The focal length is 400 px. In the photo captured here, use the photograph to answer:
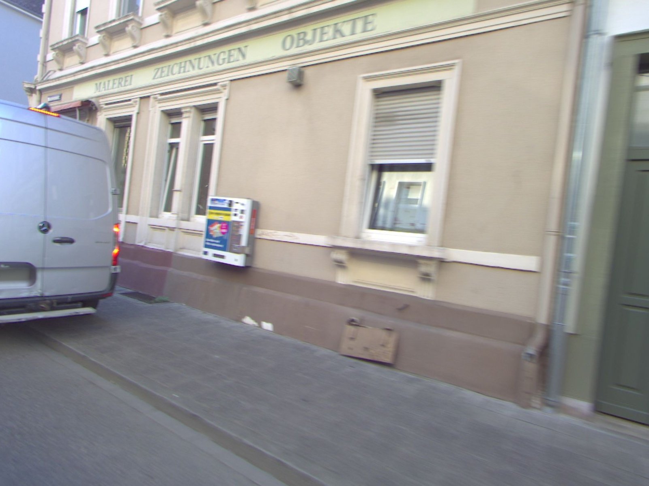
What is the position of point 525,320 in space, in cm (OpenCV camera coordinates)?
(210, 78, 415)

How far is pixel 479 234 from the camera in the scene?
4512mm

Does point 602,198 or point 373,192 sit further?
point 373,192

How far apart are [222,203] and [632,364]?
18.4ft

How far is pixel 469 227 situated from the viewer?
4.56 m

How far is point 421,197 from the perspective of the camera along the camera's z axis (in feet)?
17.5

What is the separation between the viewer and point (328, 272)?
5.62 m

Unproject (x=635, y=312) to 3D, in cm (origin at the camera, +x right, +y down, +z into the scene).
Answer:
(298, 64, 381)

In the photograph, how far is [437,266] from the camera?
4.69 meters

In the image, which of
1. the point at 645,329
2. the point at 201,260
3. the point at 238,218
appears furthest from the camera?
the point at 201,260

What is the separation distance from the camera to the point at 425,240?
199 inches

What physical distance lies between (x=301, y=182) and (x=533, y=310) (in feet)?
11.5

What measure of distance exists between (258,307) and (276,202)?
5.20 ft

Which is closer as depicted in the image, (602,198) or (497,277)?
(602,198)

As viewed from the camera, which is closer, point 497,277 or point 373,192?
point 497,277

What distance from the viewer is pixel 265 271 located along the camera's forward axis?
6.22 metres

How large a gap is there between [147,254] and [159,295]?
3.31ft

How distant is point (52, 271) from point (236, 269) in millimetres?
2555

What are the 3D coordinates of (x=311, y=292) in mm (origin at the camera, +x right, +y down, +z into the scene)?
(-183, 674, 5680)

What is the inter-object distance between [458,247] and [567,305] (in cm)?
123

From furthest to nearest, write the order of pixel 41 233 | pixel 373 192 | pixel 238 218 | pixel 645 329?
1. pixel 238 218
2. pixel 373 192
3. pixel 41 233
4. pixel 645 329

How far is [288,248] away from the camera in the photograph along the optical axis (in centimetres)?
605

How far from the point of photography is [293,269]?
19.7 ft
